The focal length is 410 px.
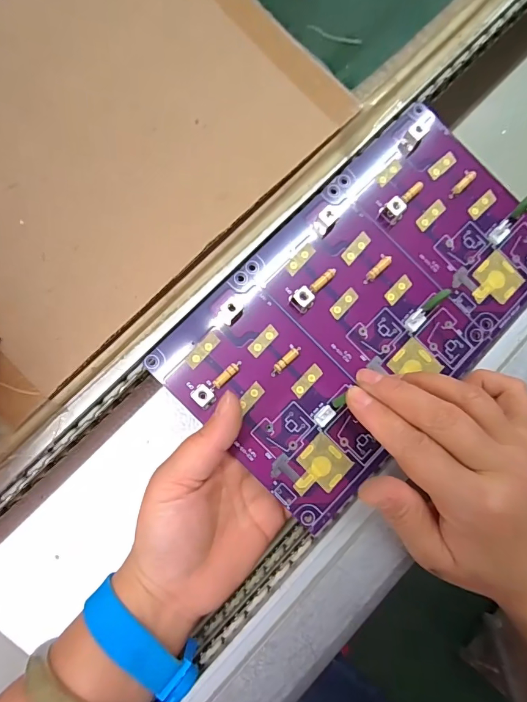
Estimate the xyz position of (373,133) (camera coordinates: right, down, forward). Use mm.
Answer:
(71, -137, 281)

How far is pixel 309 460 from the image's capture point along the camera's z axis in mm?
237

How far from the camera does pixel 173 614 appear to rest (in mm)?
199

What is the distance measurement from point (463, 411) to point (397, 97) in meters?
0.21

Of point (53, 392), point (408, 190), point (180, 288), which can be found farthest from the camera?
point (408, 190)

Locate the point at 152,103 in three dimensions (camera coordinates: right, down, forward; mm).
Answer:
(-64, -139, 249)

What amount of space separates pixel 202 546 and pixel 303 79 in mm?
280

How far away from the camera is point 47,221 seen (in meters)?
0.23

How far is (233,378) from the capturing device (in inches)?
9.48

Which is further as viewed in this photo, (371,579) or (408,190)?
(408,190)

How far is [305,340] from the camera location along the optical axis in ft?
0.82

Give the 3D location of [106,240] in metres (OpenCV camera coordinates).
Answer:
(-0.088, -0.060, 0.235)

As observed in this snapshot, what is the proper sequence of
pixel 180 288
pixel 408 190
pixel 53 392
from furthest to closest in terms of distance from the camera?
pixel 408 190, pixel 180 288, pixel 53 392

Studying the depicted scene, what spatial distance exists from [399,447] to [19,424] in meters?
0.20

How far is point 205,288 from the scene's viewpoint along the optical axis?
245mm

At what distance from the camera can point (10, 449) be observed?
0.21m

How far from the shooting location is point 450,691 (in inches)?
40.63

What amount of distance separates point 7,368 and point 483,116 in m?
0.48

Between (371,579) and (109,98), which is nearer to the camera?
(371,579)

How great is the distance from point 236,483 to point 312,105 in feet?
0.76

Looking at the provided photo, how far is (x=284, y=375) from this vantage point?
24.5cm

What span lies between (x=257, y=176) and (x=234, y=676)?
27.8 cm

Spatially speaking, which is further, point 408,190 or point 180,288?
point 408,190
